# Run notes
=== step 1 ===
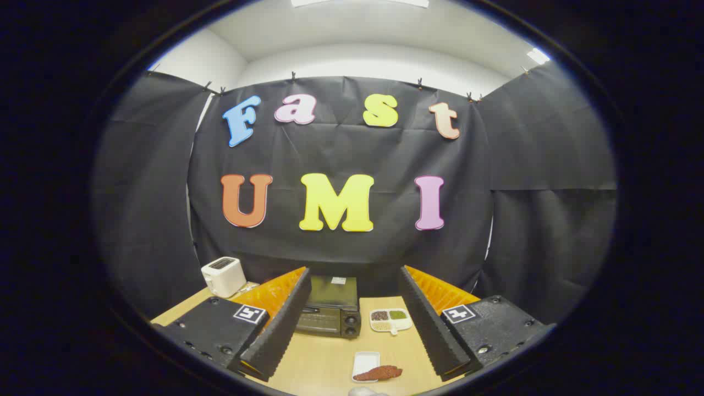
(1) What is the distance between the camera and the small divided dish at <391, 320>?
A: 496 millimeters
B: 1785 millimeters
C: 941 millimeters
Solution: A: 496 millimeters
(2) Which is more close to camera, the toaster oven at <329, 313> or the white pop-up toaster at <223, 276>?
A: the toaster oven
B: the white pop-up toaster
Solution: A: the toaster oven
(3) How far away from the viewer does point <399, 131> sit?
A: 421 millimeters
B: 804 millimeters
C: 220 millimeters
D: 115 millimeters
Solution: B: 804 millimeters
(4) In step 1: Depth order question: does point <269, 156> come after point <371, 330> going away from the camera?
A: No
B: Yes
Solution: B: Yes
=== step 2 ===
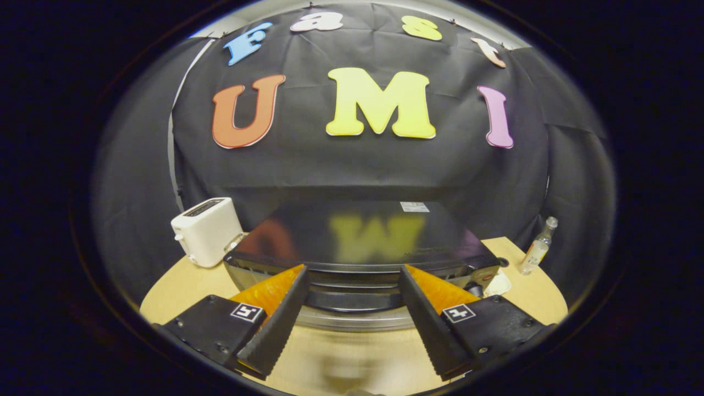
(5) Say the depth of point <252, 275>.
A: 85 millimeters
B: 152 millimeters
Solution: B: 152 millimeters
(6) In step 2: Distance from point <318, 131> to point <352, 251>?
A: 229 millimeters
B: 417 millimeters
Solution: B: 417 millimeters
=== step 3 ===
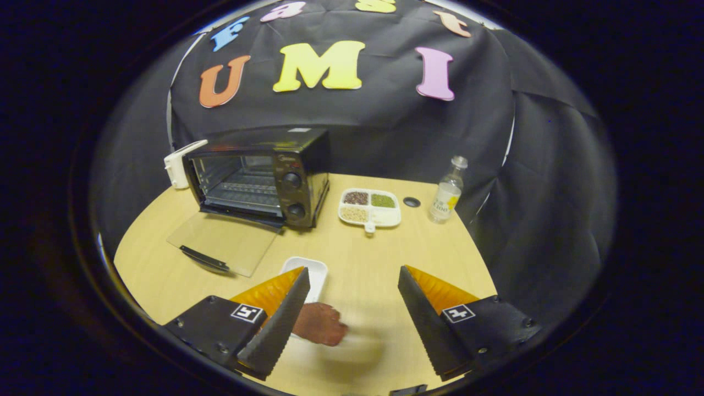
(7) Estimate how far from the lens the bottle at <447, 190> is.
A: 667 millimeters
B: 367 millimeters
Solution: B: 367 millimeters
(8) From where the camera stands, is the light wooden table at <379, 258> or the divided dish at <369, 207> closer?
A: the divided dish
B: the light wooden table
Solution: B: the light wooden table
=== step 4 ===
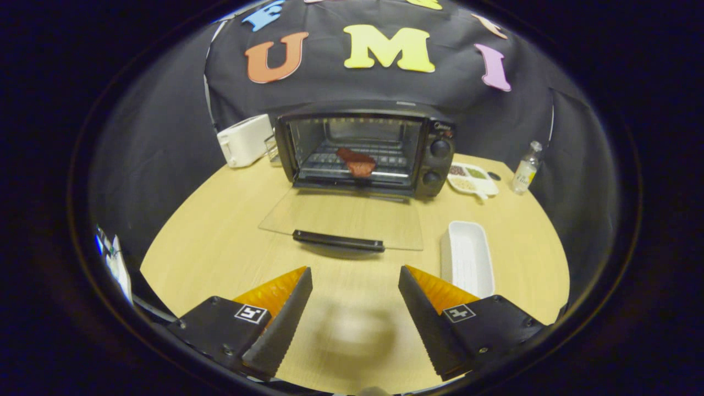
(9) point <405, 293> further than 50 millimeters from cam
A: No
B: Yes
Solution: B: Yes
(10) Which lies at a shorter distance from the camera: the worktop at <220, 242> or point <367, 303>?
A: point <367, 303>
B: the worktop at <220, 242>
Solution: A: point <367, 303>
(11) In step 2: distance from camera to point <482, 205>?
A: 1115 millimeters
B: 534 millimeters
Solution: B: 534 millimeters
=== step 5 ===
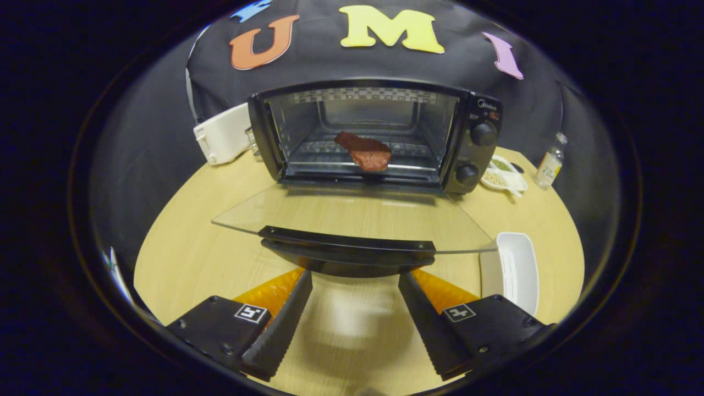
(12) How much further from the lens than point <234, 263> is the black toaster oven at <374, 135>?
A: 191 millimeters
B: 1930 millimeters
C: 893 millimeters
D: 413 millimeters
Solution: A: 191 millimeters
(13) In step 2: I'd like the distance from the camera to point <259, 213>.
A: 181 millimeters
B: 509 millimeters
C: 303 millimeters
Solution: B: 509 millimeters
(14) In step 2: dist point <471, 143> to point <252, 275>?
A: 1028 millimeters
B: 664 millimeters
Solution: B: 664 millimeters
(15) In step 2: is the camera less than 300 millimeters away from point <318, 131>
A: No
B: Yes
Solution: A: No
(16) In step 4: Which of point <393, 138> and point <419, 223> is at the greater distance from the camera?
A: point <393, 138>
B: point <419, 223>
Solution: A: point <393, 138>
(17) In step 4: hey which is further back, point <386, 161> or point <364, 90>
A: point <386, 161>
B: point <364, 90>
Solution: B: point <364, 90>
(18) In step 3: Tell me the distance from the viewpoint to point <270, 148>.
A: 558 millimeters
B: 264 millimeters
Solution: B: 264 millimeters
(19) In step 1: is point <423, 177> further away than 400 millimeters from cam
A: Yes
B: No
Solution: A: Yes
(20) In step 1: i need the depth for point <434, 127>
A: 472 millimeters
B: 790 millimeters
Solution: B: 790 millimeters
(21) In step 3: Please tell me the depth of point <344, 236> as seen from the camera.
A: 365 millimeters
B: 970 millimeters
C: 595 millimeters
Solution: A: 365 millimeters
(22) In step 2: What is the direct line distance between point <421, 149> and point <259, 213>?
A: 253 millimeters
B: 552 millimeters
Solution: B: 552 millimeters
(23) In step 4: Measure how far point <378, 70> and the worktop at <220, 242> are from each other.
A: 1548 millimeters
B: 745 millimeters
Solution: B: 745 millimeters
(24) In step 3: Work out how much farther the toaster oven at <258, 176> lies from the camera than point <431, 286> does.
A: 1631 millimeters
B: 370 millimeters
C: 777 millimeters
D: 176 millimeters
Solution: B: 370 millimeters
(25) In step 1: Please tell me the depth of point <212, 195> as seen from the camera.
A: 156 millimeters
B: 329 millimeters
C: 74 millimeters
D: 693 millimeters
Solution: D: 693 millimeters
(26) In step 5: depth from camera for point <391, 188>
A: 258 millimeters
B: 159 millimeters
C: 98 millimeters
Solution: A: 258 millimeters
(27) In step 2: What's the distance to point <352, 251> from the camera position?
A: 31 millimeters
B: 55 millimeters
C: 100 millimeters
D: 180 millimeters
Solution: D: 180 millimeters
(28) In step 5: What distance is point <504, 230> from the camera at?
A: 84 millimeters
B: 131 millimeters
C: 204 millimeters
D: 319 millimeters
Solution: C: 204 millimeters
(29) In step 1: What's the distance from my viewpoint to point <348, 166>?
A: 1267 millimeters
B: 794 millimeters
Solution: B: 794 millimeters
